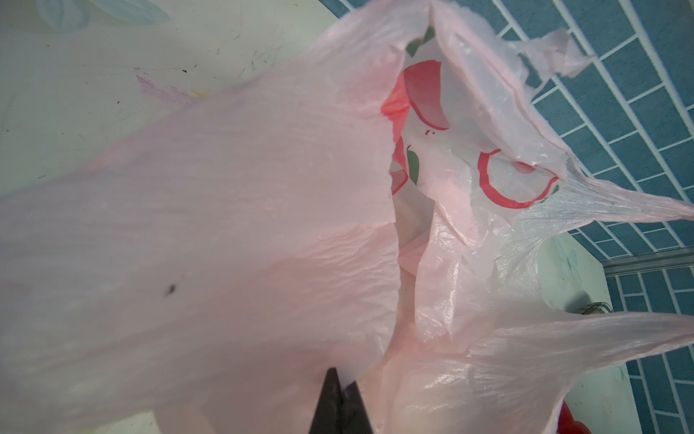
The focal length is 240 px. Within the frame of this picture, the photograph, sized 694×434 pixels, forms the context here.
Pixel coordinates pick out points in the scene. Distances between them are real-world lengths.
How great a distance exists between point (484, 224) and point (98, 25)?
1.116ft

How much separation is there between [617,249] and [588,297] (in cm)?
18.4

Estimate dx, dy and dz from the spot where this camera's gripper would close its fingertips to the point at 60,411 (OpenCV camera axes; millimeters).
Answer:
(-147, 37, 33)

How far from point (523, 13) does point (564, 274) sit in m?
0.483

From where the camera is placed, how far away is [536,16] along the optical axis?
320mm

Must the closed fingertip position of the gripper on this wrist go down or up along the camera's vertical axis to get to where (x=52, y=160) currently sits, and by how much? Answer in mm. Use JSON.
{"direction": "up", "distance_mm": 97}

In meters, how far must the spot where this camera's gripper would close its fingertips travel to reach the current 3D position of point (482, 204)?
0.152

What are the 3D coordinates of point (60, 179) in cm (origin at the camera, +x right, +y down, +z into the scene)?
(-18.2, -3.3, 15.9)

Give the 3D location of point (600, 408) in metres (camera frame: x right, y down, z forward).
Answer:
(0.497, 0.308, 0.457)

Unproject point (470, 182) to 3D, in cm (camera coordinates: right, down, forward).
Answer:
(9.2, -3.3, 17.1)

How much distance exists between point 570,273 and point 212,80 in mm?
750

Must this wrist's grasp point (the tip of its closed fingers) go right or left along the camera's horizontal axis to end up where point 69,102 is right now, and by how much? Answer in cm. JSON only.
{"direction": "left", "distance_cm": 19.0}

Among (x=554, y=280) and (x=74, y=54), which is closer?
(x=74, y=54)

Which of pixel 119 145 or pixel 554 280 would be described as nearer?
pixel 119 145

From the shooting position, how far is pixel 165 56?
8.43 inches

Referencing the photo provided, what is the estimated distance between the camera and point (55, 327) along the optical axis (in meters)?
0.134

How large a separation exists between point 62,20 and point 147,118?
0.084 m

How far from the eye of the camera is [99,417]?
5.23 inches

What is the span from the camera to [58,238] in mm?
147

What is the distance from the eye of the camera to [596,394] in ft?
1.514

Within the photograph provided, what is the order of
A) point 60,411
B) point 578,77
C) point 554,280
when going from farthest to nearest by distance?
point 554,280 → point 578,77 → point 60,411

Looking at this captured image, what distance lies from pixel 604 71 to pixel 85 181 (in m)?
0.606

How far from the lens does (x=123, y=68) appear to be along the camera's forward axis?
19.5 cm

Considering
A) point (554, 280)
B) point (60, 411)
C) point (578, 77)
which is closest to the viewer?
point (60, 411)

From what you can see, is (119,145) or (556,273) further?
(556,273)

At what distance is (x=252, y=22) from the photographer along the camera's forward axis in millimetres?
275

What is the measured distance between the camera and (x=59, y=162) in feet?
0.527
